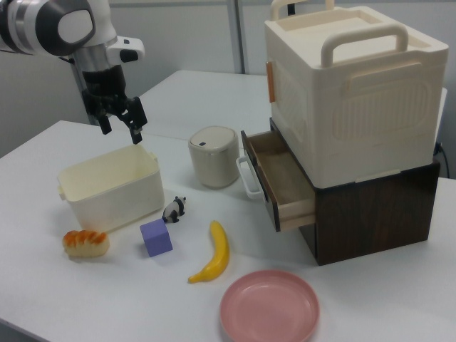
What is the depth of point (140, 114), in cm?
86.4
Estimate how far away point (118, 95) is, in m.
0.84
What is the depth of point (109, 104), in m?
0.86
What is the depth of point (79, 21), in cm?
70.1
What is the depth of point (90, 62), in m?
0.79
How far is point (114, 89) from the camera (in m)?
0.83
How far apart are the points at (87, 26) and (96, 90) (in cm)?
14.1
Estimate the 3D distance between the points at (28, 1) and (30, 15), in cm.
3.0
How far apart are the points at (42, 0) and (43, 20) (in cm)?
3.5
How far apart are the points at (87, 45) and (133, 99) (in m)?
0.13
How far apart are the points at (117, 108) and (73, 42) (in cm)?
18.7
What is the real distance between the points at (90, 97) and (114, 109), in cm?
8.1
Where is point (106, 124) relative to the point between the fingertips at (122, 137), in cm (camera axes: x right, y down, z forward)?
-3.7, -2.9, 1.1
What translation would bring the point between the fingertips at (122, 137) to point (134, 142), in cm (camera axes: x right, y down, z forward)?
3.3, 1.4, -3.3
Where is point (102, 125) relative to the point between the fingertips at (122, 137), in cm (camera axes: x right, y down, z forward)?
-4.2, -2.5, 0.3
